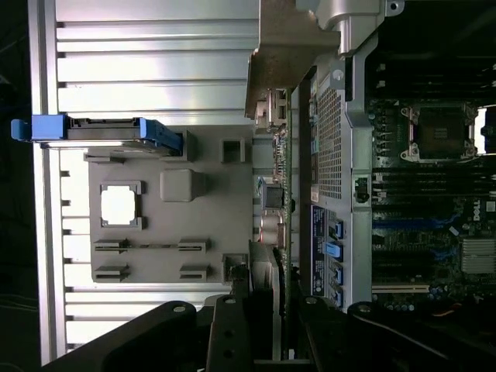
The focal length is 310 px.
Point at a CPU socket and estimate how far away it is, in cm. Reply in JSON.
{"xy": [442, 132], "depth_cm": 38.5}
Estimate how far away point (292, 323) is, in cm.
11.5
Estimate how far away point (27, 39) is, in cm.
123.7
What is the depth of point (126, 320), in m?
0.419
